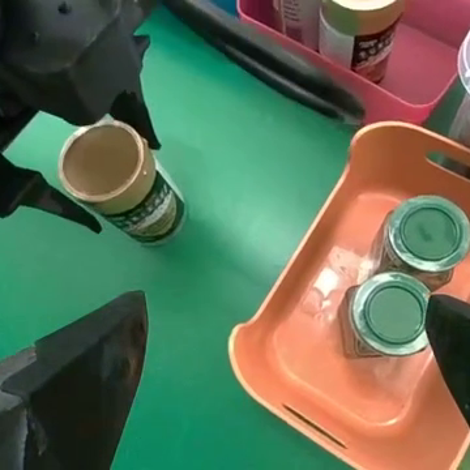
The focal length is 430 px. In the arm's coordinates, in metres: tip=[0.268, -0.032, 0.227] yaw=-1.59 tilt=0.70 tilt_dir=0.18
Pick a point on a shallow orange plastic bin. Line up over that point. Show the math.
Shallow orange plastic bin: at (371, 406)
Spot straight below the gripper: (314, 356)
Offset right in the image ≈ 0.040 m
Offset up in the image ≈ -0.035 m
Image right, in the arm's axes = (cos(yaw), sin(yaw)) = (cos(-1.59), sin(-1.59)) = (-0.019, -1.000)
Image up, in the arm's axes = (-sin(yaw), cos(yaw)) = (1.000, -0.019)
Move = offset right · image right + offset up · image up = 0.040 · (-0.019, -1.000) + (-0.035) · (1.000, -0.019) = (-0.036, -0.039) m
New position = tip + move = (0.268, -0.032) + (-0.036, -0.039) = (0.232, -0.071) m
Length of the move = √((-0.036)² + (-0.039)²) = 0.053 m
Lined up to begin with (within 0.02 m)? 0.053 ≥ 0.02, so no
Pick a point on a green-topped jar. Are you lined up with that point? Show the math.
Green-topped jar: at (423, 239)
Spot straight below the gripper: (314, 356)
Offset right in the image ≈ 0.065 m
Offset up in the image ≈ 0.056 m
Image right, in the arm's axes = (cos(yaw), sin(yaw)) = (cos(-1.59), sin(-1.59)) = (-0.019, -1.000)
Image up, in the arm's axes = (-sin(yaw), cos(yaw)) = (1.000, -0.019)
Move = offset right · image right + offset up · image up = 0.065 · (-0.019, -1.000) + 0.056 · (1.000, -0.019) = (0.055, -0.066) m
New position = tip + move = (0.268, -0.032) + (0.055, -0.066) = (0.323, -0.098) m
Length of the move = √(0.055² + (-0.066)²) = 0.086 m
Lined up (within 0.02 m)? 0.086 ≥ 0.02, so no
